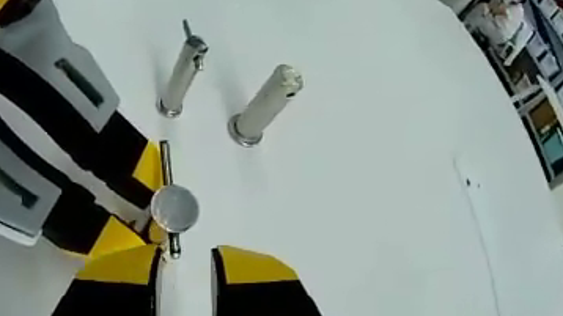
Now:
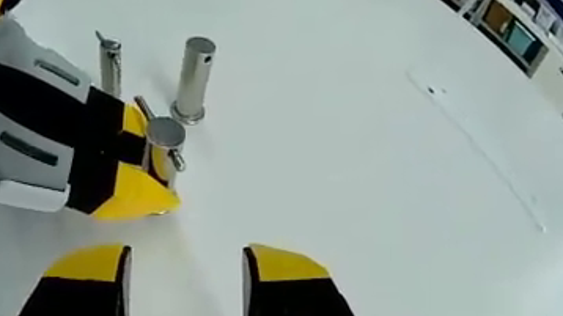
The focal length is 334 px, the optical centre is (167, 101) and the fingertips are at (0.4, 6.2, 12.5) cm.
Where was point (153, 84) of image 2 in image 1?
[221, 95]
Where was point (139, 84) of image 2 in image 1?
[206, 94]
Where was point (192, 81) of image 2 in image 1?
[264, 106]
